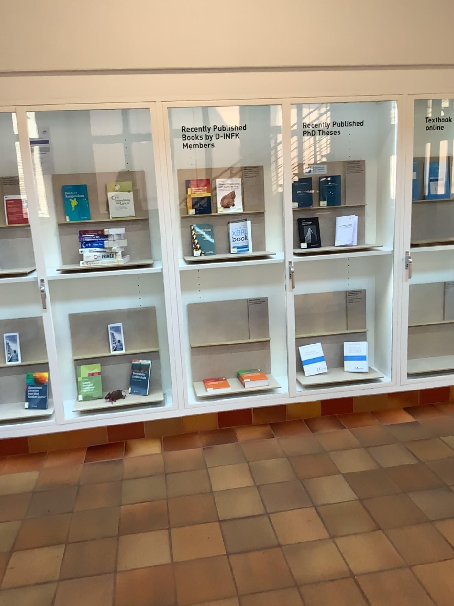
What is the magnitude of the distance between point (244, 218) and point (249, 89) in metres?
0.88

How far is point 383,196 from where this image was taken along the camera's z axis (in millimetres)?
3693

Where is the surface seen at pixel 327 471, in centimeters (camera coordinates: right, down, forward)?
(58, 96, 298)

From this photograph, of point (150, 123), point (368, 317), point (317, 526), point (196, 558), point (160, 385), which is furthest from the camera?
point (368, 317)

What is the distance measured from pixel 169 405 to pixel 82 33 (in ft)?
7.78

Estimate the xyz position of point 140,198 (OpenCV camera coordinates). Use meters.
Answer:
(-0.58, -0.70, 3.48)

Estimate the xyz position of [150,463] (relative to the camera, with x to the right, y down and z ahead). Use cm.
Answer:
(-47, 98, 317)

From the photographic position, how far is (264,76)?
10.3ft

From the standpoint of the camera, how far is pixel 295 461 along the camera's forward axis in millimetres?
3107

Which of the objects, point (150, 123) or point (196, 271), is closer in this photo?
point (150, 123)

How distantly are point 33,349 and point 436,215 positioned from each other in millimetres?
3121

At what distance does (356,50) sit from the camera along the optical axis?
319cm

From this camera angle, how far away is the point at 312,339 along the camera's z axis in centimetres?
394

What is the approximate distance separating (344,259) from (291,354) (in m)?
0.80

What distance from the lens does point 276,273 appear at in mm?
3857

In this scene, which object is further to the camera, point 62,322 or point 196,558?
point 62,322

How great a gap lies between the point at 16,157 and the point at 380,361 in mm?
2974

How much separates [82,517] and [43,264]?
166 cm

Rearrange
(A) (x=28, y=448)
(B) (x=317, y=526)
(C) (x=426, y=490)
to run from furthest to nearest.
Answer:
(A) (x=28, y=448)
(C) (x=426, y=490)
(B) (x=317, y=526)

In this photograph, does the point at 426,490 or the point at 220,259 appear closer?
the point at 426,490

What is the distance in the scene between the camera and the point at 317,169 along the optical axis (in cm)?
372

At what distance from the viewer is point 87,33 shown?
292 cm

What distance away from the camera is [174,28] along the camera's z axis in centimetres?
299
